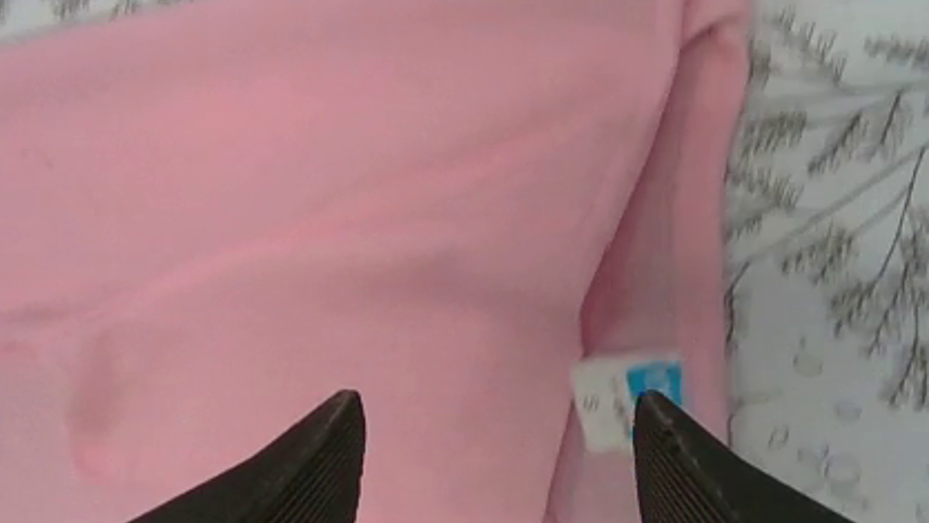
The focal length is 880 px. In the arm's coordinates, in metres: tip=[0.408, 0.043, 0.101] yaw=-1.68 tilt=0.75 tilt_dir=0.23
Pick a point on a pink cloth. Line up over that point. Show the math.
Pink cloth: pixel (411, 176)
Going straight down, the gripper lands at: (600, 316)
Gap right in the image ≈ -0.053 m
Gap up in the image ≈ 0.036 m
Image right, in the arm's axes = (cos(yaw), sin(yaw)) = (cos(-1.68), sin(-1.68)) = (-0.109, -0.994)
Image up, in the arm's axes = (-sin(yaw), cos(yaw)) = (0.994, -0.109)
Move = gap right × image right + gap up × image up = -0.053 × (-0.109, -0.994) + 0.036 × (0.994, -0.109) = (0.042, 0.049) m
Goal = tip + move = (0.408, 0.043) + (0.042, 0.049) = (0.450, 0.092) m
Distance to move = √(0.042² + 0.049²) = 0.065 m
Already lined up (within 0.02 m)? 0.065 ≥ 0.02, so no
